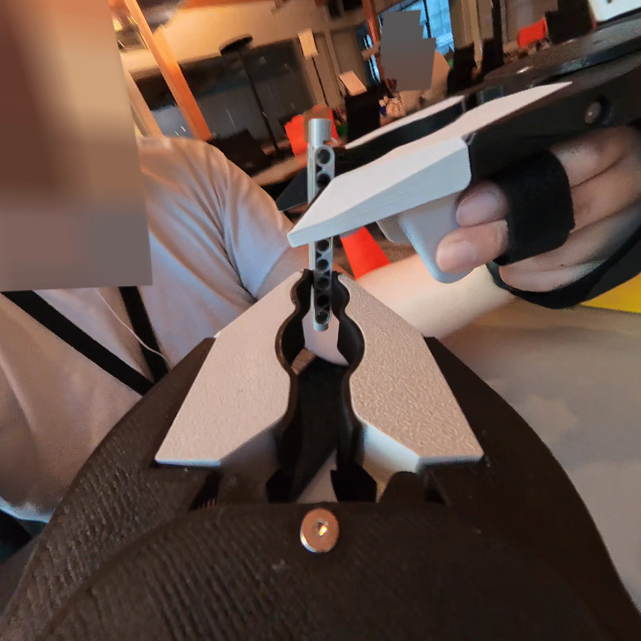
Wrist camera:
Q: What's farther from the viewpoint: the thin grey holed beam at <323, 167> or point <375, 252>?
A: Checking the thin grey holed beam at <323, 167> against point <375, 252>, the farther from the camera turns out to be point <375, 252>.
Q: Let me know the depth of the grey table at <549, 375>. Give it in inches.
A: The grey table at <549, 375> has a depth from the camera of 12.0 inches.
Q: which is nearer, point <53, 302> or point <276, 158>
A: Of point <276, 158> and point <53, 302>, the one nearer the lens is point <53, 302>.
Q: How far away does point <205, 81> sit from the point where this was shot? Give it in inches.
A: From the viewpoint of this photo, point <205, 81> is 184.9 inches away.
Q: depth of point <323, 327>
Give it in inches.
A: The range from the camera to point <323, 327> is 5.7 inches.
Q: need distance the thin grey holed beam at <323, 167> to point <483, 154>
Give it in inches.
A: The estimated distance from point <483, 154> to the thin grey holed beam at <323, 167> is 2.1 inches.
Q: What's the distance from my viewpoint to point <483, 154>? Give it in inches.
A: Point <483, 154> is at a depth of 3.8 inches.
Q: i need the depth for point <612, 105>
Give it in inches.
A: The distance from the camera to point <612, 105> is 3.5 inches.
